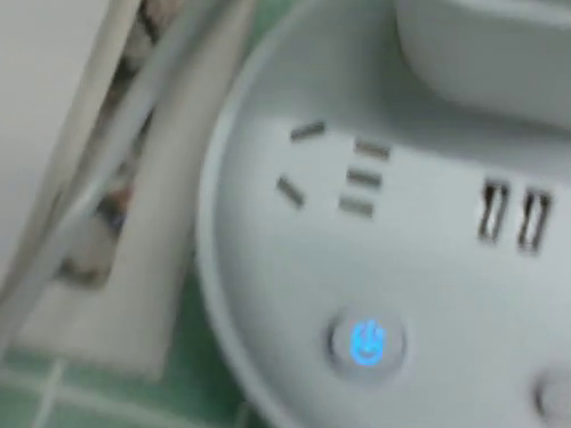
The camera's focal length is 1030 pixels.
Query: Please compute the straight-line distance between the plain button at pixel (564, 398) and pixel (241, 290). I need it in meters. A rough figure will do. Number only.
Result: 0.07
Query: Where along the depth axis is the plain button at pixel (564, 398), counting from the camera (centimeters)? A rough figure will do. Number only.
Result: 21
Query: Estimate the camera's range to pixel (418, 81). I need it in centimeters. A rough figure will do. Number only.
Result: 22
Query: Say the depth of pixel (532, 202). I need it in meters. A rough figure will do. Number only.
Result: 0.21
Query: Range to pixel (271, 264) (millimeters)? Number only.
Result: 219
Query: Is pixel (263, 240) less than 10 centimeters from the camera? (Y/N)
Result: N
